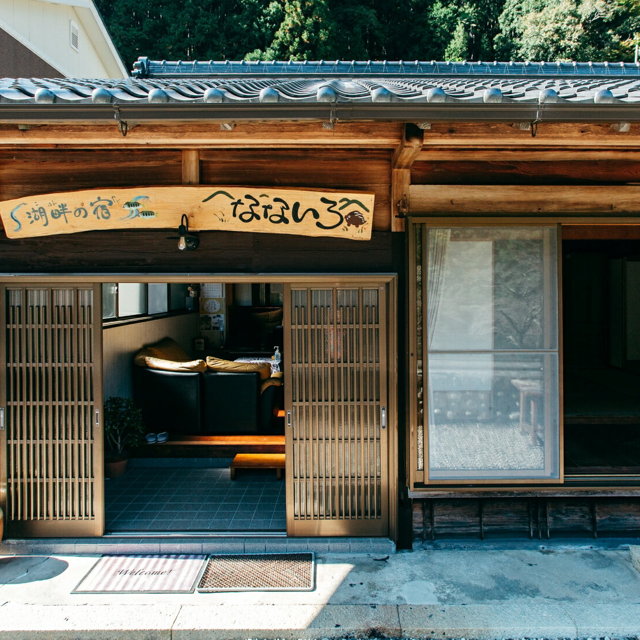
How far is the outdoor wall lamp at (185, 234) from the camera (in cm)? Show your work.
Endpoints: (186, 214), (184, 251)
Physical size ≈ 30.2 cm
Size in the image = √((186 - 184)² + (251 - 214)²) = 37 px
Focal length ≈ 550 px
Depth = focal length · physical size / size in the image = 550 · 30.2 / 37 = 448.9 cm
